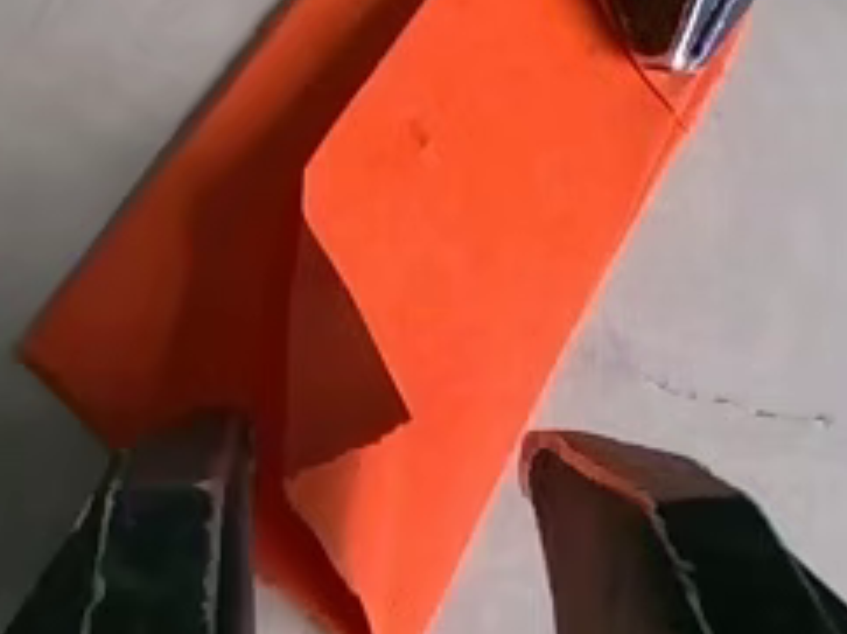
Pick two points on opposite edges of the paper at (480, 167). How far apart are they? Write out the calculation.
Actual span ≈ 4.3 cm
Endpoints: (280, 9), (607, 267)
Span in pixels = √((607 − 280)² + (267 − 9)²) = 417 px
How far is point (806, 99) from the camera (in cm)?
17.6
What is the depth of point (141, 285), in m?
0.113
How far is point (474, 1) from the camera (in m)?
0.141
